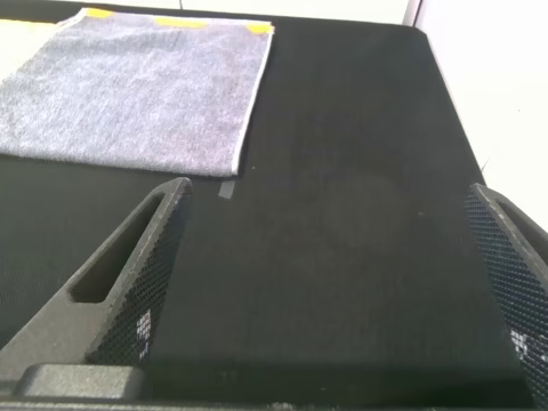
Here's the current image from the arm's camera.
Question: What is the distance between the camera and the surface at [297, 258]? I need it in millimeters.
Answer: about 343 mm

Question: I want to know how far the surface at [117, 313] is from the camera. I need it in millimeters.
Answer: about 79 mm

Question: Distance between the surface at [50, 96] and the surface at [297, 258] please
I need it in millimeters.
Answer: about 402 mm

